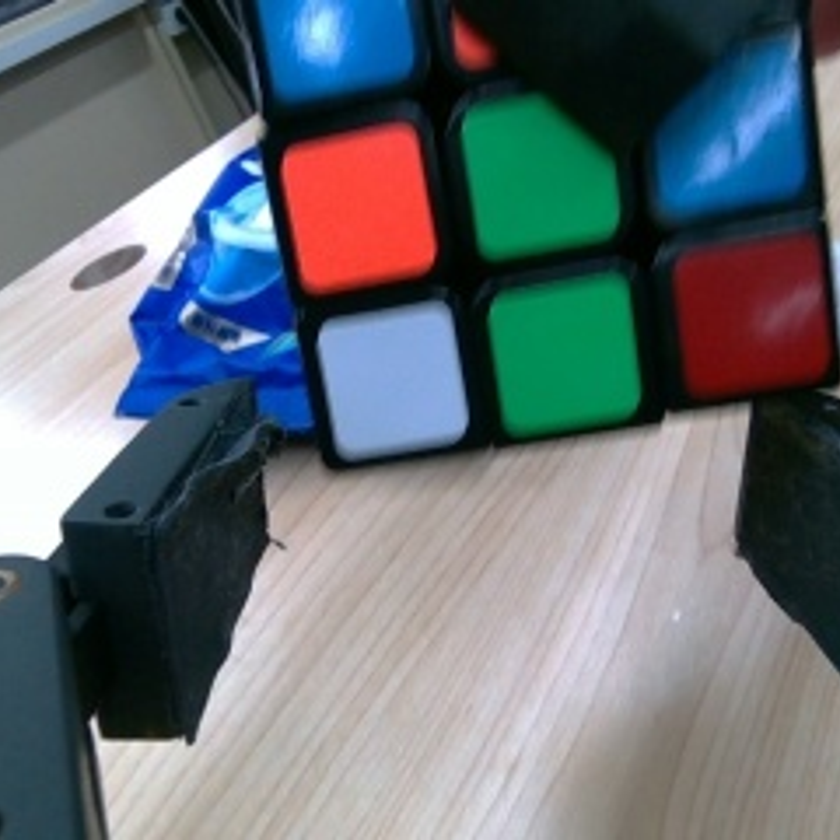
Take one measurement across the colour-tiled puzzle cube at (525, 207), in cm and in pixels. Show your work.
Actual size ≈ 5.6 cm
Opposite edges: (283, 235), (822, 174)
Size in pixels = √((822 - 283)² + (235 - 174)²) = 542 px
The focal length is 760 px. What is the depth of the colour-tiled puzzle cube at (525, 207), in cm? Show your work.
Distance = focal length × actual size / size in pixels = 760 × 5.6 / 542 = 7.9 cm
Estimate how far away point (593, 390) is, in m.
0.085
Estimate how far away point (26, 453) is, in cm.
31.0
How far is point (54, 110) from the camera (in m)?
1.555
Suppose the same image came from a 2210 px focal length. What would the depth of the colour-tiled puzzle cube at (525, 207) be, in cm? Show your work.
Distance = focal length × actual size / size in pixels = 2210 × 5.6 / 542 = 22.8 cm
